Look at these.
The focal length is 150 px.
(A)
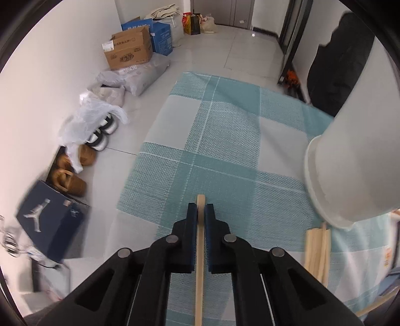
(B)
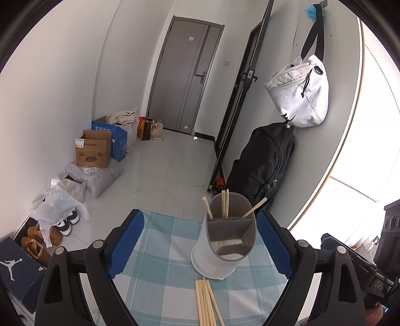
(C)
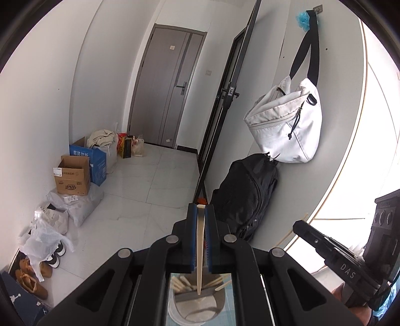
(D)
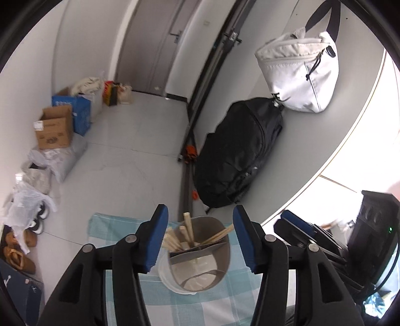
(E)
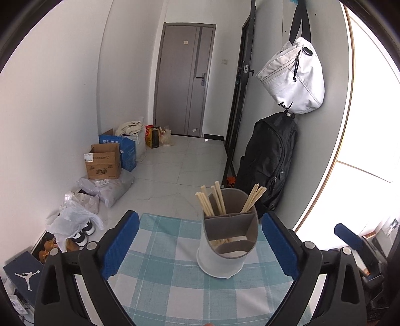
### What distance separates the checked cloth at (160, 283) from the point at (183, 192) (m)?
Looks like 0.99 m.

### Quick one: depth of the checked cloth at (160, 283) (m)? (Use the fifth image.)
Roughly 0.26 m.

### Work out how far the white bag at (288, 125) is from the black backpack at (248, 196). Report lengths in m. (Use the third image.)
Just about 0.26 m.

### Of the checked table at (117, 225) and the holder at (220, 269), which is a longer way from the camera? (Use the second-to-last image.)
It would be the checked table.

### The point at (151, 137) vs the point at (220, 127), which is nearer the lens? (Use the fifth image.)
It's the point at (151, 137).

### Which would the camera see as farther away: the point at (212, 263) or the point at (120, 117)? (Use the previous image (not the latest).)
I think the point at (120, 117).

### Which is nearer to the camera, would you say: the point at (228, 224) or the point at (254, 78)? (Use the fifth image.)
The nearer one is the point at (228, 224).

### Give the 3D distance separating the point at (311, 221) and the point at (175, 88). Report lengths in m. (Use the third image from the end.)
~2.35 m

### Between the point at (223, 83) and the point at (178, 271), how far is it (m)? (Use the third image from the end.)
Roughly 2.22 m in a straight line.

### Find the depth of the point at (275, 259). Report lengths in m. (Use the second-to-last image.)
I'd say 0.06 m.

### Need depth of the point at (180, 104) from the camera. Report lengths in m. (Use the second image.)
2.35 m.

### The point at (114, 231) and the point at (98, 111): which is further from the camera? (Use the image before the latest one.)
the point at (98, 111)

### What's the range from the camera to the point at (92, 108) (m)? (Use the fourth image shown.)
About 1.02 m.

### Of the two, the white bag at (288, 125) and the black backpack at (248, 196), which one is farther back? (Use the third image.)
The black backpack is more distant.

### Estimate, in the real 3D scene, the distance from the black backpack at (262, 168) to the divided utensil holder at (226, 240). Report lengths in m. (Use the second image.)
Around 0.32 m.

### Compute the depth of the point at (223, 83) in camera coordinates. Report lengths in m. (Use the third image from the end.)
Somewhere near 1.86 m.

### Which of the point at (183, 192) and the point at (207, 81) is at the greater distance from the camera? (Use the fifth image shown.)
It would be the point at (207, 81).

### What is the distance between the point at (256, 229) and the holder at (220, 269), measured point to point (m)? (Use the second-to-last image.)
I'd say 0.21 m.

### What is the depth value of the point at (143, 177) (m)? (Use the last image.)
Estimated at 1.36 m.

